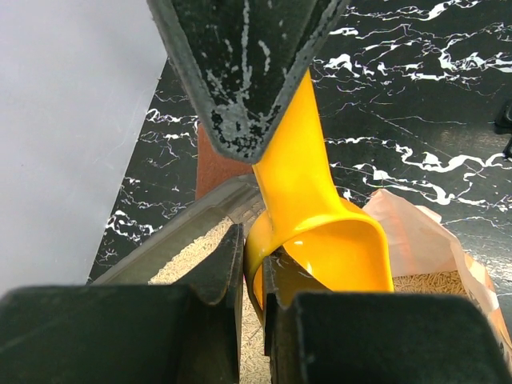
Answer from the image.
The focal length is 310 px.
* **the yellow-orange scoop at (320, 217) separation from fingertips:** 5.1 centimeters.
